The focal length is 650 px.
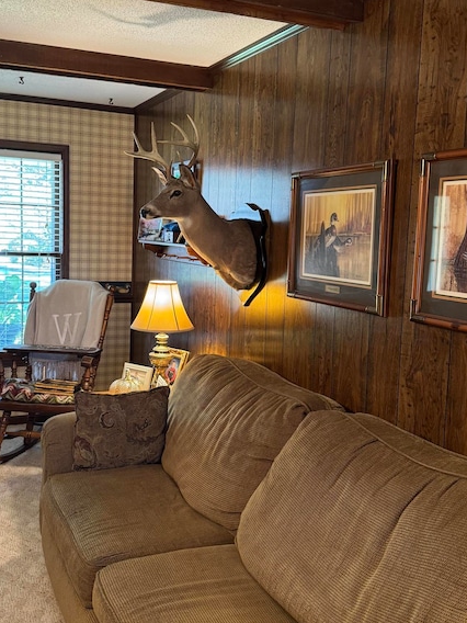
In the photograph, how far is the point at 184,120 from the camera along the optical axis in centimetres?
425

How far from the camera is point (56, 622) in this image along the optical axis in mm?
2579

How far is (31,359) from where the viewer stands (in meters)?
4.51

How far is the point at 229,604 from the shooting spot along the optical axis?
74.4 inches

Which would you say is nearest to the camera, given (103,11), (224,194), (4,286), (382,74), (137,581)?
(137,581)

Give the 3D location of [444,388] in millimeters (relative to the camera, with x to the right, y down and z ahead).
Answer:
(674, 246, 2120)

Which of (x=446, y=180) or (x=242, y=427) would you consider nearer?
(x=446, y=180)

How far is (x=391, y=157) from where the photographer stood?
2.32 m

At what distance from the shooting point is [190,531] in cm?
236

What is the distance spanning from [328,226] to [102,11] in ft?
4.54

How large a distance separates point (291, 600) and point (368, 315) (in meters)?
1.05

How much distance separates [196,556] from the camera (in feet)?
7.09

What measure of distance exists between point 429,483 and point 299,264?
1.32 metres

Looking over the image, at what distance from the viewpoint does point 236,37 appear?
125 inches

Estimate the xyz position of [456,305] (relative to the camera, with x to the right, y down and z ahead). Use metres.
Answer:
(0.69, -0.02, 2.04)

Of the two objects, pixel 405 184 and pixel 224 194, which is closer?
pixel 405 184

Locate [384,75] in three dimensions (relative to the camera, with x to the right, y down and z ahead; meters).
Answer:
(0.55, -0.86, 2.36)

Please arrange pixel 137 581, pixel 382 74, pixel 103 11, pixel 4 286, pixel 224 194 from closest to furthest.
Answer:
pixel 137 581 → pixel 382 74 → pixel 103 11 → pixel 224 194 → pixel 4 286

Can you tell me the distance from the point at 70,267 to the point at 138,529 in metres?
3.25

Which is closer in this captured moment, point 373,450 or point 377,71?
point 373,450

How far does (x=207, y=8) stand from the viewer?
2328mm

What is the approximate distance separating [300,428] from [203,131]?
227 centimetres

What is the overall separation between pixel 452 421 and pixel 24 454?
10.6 ft
